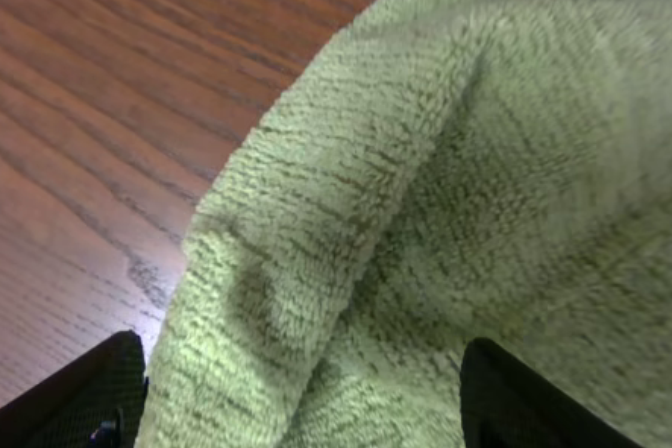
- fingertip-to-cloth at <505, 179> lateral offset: 5.3 cm right
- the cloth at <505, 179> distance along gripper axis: 4.5 cm
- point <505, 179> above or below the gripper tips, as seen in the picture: above
